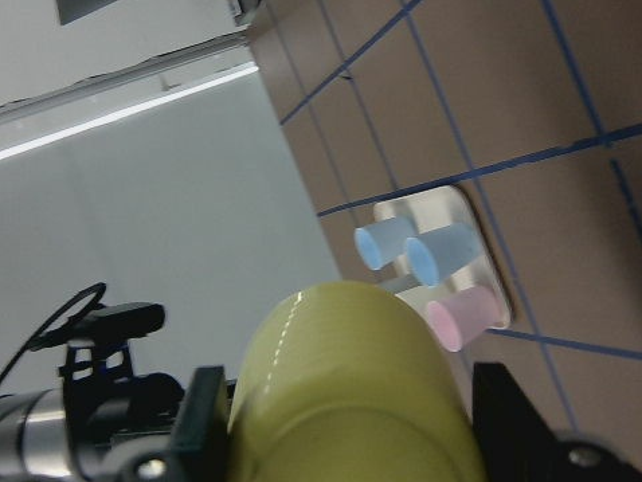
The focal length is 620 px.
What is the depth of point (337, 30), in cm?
105.5
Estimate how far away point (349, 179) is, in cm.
124.5
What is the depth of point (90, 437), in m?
0.42
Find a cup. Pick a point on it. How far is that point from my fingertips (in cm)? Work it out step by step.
Where the fingertips would meet: at (348, 395), depth ≈ 16.0 cm
Cup: at (378, 241), depth ≈ 102.2 cm
Ahead = object depth - fingertip depth = 102.2 - 16.0 = 86.2 cm
Right of the fingertips ≈ 11.2 cm
Down from the fingertips ≈ 5.8 cm
Distance = √(ahead² + right² + down²) = √(86.2² + 11.2² + 5.8²) = 87.1 cm
